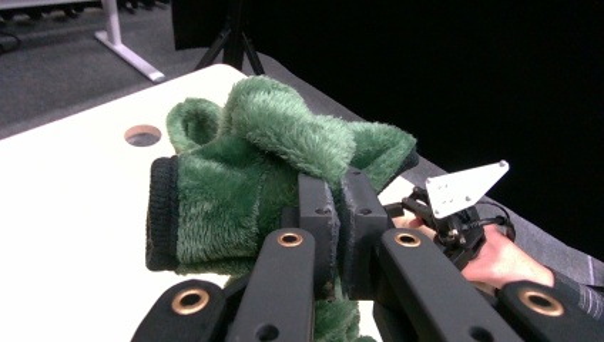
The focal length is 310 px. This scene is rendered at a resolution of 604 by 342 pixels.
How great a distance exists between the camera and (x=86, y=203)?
34.7 centimetres

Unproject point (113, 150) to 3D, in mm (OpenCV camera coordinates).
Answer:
(-249, -28, 405)

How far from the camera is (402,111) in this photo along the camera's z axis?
4.554 feet

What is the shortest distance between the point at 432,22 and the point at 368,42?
26.4 cm

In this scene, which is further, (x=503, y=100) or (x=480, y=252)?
(x=503, y=100)

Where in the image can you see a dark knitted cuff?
[160, 214]

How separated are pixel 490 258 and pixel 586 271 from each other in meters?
1.545

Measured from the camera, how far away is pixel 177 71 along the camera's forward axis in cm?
171.9

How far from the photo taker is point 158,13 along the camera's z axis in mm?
2109

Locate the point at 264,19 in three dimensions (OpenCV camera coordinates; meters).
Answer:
(-0.189, -0.760, 1.539)

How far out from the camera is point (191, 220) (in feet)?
0.314

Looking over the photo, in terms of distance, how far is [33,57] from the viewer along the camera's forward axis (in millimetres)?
1453

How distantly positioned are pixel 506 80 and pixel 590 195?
0.557 meters

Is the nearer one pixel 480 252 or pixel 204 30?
pixel 480 252

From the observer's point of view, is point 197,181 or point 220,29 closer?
point 197,181

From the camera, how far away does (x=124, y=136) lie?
427mm

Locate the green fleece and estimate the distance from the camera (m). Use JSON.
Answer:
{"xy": [285, 150], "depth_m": 0.097}

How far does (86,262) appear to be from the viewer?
0.305 metres

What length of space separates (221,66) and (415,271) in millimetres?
622
